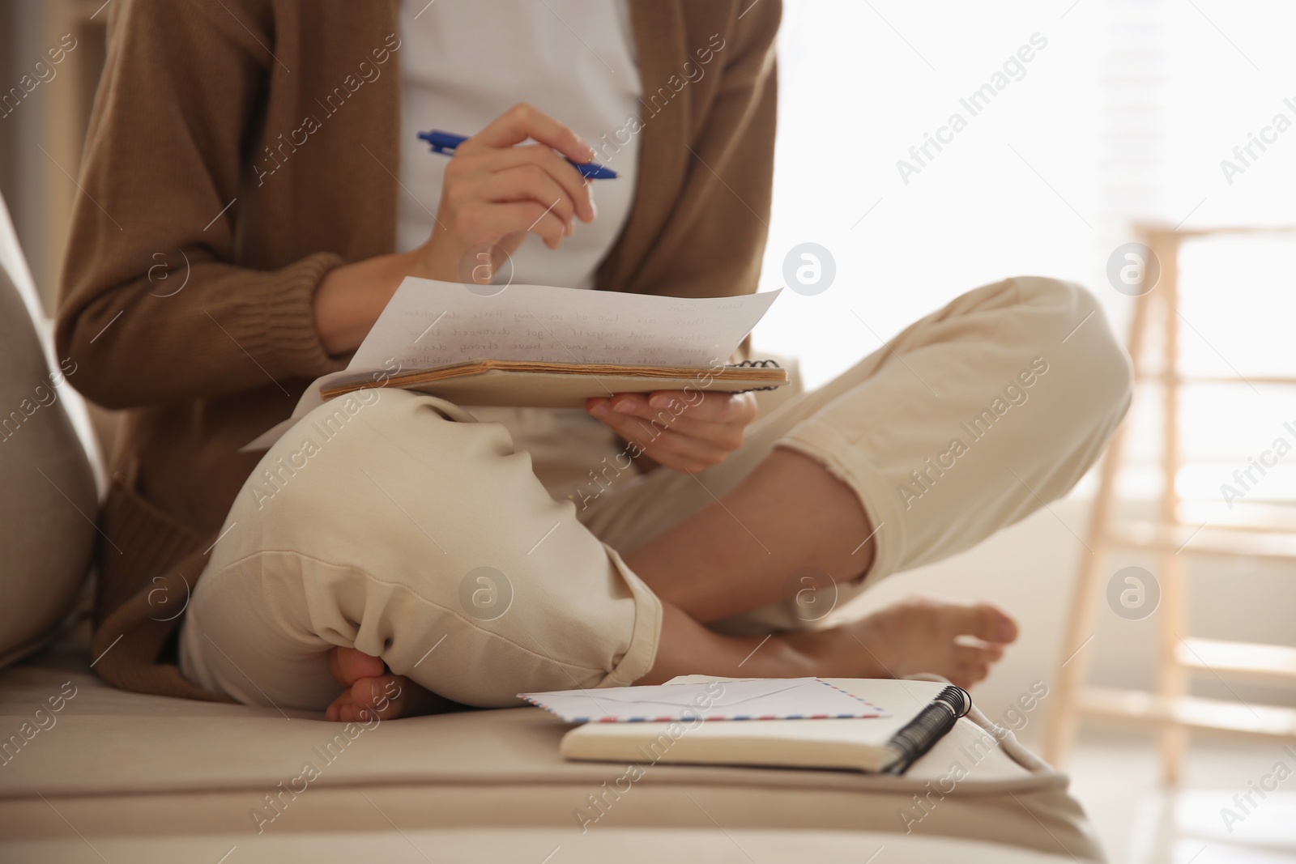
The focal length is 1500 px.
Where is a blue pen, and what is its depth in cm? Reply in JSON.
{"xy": [455, 140], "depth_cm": 110.0}
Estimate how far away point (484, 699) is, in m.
0.945
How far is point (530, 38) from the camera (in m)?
1.256
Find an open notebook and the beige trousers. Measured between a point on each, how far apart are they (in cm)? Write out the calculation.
Open notebook: at (546, 346), depth ≈ 95.4 cm
Beige trousers: at (563, 511), depth ≈ 95.0 cm
Offset across the image ≈ 10.5 cm
Depth offset = 95.4 - 95.0 = 0.4 cm
Distance = sqrt(offset across the image^2 + depth offset^2) = sqrt(10.5^2 + 0.4^2) = 10.5 cm
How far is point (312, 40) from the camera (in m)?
1.190
